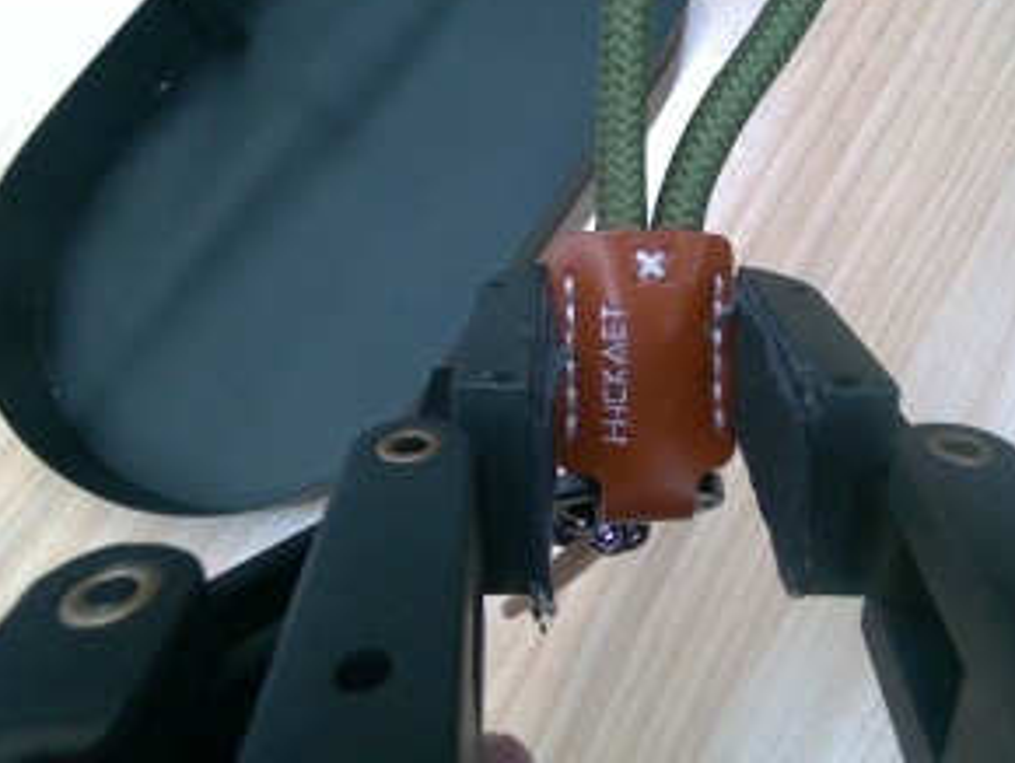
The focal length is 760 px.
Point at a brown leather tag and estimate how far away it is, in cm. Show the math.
Pixel: (638, 281)
Endpoints: (642, 232), (642, 519)
Span in the image = 519 - 232 = 287 px
Physical span ≈ 3.5 cm
Depth = focal length · physical span / span in the image = 760 · 3.5 / 287 = 9.3 cm
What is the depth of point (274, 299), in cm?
26.4
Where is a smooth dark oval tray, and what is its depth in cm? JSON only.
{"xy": [267, 197], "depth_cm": 27.1}
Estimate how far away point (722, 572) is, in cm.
24.8
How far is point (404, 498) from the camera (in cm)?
6.8
